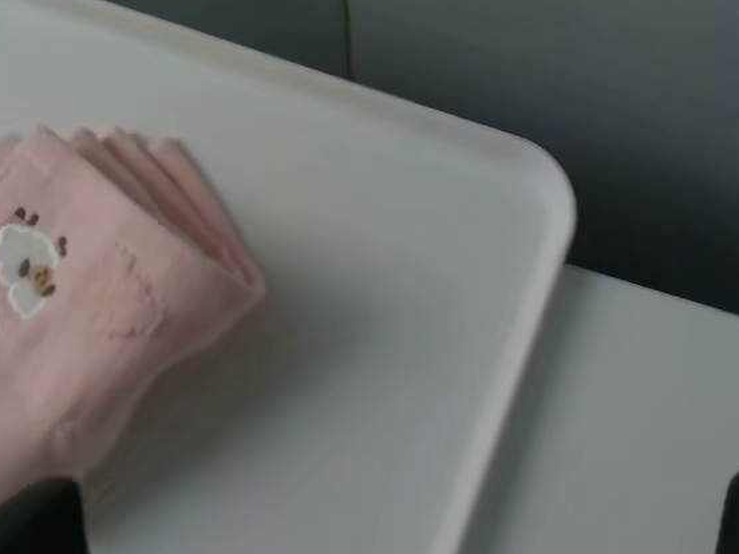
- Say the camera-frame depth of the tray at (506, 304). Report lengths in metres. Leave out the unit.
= 0.352
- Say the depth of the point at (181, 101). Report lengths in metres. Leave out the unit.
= 0.373
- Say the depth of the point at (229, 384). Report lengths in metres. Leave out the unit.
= 0.345
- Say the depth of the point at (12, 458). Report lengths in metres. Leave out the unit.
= 0.261
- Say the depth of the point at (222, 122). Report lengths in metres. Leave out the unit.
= 0.370
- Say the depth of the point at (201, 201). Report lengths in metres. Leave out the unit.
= 0.362
